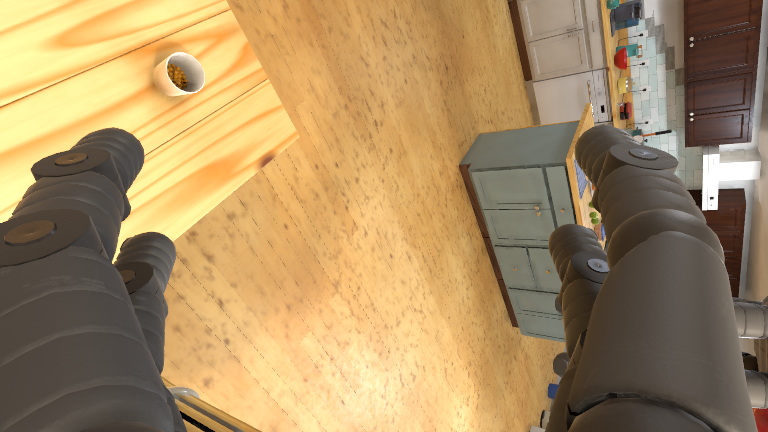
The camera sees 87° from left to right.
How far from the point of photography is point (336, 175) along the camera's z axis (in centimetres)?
225.9

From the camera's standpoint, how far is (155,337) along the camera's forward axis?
0.104 metres

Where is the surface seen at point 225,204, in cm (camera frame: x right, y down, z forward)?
(-67.1, -4.9, 172.3)

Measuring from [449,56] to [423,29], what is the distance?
40.6 centimetres

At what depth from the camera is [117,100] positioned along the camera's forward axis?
588 millimetres

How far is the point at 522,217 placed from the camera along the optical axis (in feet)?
10.952

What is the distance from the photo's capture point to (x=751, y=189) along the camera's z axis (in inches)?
190.00

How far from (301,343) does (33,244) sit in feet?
6.962

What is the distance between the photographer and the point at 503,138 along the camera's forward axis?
11.502 feet

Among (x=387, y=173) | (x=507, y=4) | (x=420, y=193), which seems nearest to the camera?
(x=387, y=173)

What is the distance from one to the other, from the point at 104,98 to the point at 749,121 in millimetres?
5524

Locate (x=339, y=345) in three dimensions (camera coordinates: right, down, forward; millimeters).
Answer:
(-250, 727, 2286)

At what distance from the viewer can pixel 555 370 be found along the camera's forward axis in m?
0.242

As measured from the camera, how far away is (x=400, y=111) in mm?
2751

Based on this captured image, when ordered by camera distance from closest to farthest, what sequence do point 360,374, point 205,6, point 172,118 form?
1. point 172,118
2. point 205,6
3. point 360,374

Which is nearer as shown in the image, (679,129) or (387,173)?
(387,173)

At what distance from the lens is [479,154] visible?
11.285ft

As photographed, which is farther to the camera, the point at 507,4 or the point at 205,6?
the point at 507,4

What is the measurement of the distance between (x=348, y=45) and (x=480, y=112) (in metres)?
1.820

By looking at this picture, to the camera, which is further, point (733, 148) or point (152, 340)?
point (733, 148)

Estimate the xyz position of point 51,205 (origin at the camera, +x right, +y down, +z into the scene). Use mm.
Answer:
(-64, -2, 79)

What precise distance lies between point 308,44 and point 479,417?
3470 millimetres

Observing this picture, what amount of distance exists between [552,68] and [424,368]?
346.4cm
